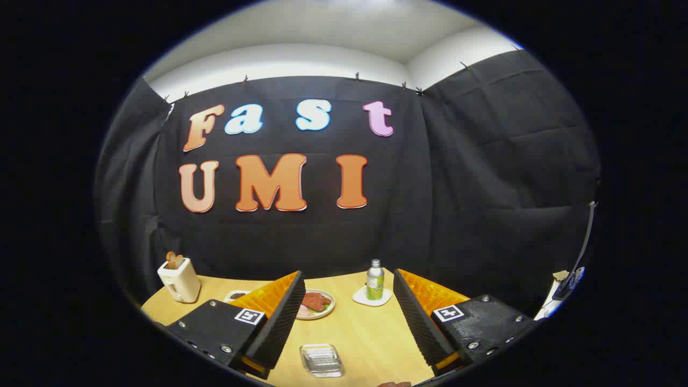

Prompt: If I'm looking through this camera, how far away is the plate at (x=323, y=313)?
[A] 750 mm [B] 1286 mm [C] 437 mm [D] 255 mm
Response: [C] 437 mm

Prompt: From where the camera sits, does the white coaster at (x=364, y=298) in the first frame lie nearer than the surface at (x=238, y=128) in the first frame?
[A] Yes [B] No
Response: [A] Yes

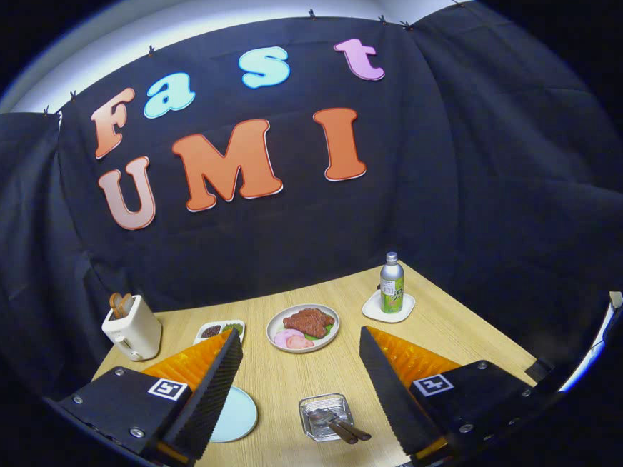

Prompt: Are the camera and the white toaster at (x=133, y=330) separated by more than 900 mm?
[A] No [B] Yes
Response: [A] No

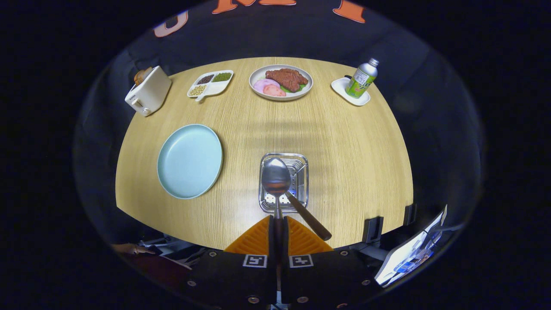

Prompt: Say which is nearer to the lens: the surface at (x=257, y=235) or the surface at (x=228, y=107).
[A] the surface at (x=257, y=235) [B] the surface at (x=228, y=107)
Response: [A] the surface at (x=257, y=235)

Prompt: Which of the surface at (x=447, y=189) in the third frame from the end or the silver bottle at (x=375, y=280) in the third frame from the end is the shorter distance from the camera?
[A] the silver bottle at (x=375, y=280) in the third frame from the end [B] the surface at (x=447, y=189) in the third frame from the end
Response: [A] the silver bottle at (x=375, y=280) in the third frame from the end

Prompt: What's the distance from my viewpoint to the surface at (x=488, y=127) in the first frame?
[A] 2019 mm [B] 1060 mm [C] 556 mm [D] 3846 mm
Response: [C] 556 mm

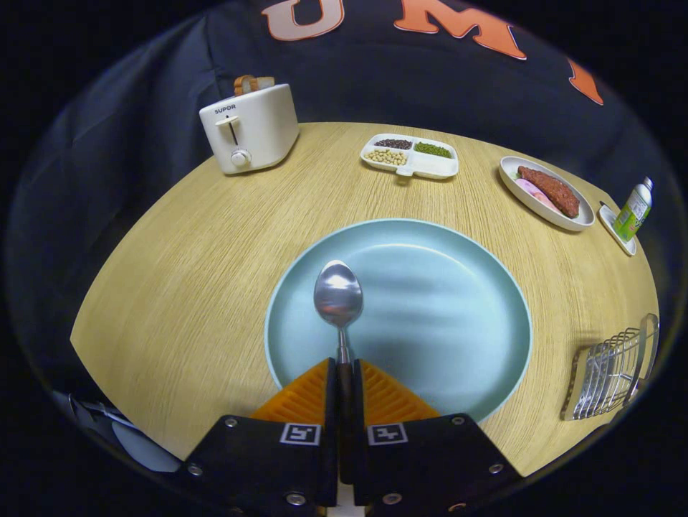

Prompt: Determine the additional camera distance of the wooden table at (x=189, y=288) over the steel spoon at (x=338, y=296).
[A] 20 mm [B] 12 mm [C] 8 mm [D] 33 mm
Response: [D] 33 mm

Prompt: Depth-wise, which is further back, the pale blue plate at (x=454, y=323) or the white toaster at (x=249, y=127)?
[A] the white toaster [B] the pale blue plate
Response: [A] the white toaster

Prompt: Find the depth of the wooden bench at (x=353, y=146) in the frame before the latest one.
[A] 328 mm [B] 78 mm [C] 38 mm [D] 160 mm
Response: [A] 328 mm

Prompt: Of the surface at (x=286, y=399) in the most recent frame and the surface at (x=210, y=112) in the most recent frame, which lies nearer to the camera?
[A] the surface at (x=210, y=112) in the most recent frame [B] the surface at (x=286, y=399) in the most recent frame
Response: [B] the surface at (x=286, y=399) in the most recent frame

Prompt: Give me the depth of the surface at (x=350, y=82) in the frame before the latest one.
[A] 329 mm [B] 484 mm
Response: [A] 329 mm

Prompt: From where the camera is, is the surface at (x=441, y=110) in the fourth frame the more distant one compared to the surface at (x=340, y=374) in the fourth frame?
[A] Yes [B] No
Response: [A] Yes

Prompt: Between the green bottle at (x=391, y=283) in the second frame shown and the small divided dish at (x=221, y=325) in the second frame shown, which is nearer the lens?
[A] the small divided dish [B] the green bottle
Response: [B] the green bottle

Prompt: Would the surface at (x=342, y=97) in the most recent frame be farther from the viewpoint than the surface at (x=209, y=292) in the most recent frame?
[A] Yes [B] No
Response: [A] Yes

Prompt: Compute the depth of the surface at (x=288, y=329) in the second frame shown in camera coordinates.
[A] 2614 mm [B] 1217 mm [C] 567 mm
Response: [C] 567 mm

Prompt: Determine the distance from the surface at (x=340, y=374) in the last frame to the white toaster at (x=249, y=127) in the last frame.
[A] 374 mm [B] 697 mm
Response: [A] 374 mm

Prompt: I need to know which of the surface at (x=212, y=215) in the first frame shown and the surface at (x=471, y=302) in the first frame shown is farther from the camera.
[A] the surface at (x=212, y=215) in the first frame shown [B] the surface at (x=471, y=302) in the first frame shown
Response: [A] the surface at (x=212, y=215) in the first frame shown

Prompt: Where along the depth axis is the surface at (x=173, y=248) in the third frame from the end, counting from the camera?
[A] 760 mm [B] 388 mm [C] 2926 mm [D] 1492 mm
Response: [A] 760 mm

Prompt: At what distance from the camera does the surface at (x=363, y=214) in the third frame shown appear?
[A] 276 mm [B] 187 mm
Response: [A] 276 mm

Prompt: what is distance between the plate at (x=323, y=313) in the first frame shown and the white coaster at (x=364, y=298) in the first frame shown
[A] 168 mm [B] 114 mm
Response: [A] 168 mm

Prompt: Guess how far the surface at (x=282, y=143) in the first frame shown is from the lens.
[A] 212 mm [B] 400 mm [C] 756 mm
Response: [C] 756 mm

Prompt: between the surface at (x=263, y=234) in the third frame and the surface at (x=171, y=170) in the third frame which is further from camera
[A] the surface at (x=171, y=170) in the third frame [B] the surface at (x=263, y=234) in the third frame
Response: [A] the surface at (x=171, y=170) in the third frame

